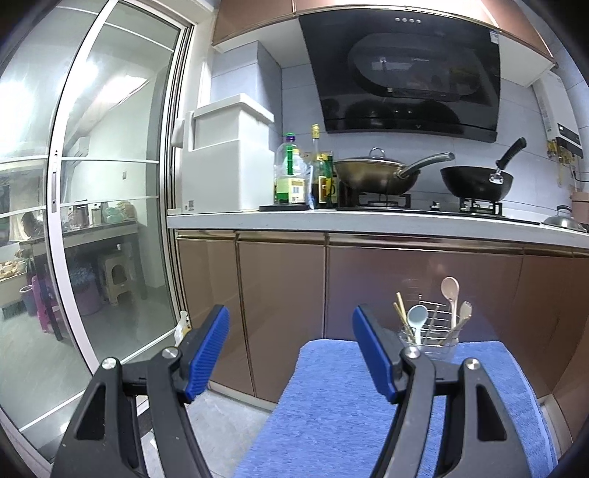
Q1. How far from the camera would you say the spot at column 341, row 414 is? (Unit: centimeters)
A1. about 32.1 centimeters

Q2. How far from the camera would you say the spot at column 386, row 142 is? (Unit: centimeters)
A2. about 91.4 centimeters

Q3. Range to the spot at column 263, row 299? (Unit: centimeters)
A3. about 63.5 centimeters

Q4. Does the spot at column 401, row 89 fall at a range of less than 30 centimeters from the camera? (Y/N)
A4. N

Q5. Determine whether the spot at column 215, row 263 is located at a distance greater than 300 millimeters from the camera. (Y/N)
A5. Y

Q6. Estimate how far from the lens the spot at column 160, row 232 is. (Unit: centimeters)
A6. about 89.7 centimeters

